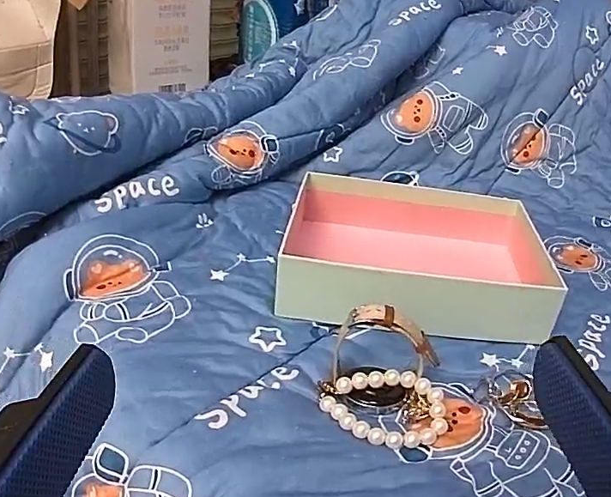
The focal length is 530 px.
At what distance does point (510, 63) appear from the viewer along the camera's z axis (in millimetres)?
534

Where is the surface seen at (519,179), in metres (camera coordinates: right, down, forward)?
(0.246, -0.076, 0.568)

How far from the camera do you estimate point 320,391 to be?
306mm

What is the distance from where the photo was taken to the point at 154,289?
35.5cm

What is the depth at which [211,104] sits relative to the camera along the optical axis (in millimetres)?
512

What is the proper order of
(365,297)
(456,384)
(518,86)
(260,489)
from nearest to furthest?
(260,489)
(456,384)
(365,297)
(518,86)

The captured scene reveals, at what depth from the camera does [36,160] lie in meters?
0.354

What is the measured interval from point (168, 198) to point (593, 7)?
22.26 inches

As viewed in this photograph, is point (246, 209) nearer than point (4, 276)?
No

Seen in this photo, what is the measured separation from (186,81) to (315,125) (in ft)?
0.953

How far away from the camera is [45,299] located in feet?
1.079

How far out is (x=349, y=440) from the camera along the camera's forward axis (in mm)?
271

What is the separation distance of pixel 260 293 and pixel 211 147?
0.604 ft

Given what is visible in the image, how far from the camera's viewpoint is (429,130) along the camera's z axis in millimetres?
548

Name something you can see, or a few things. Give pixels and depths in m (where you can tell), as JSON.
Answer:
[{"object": "tan strap", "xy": [384, 321], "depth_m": 0.291}, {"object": "blue space-print quilt", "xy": [240, 473], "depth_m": 0.241}, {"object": "white pearl bracelet", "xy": [384, 409]}, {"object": "white tall carton", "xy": [172, 3], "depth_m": 0.659}]

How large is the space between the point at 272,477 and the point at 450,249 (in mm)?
291

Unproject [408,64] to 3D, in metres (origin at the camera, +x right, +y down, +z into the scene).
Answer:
(0.122, -0.215, 0.586)

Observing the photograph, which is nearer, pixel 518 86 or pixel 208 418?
pixel 208 418
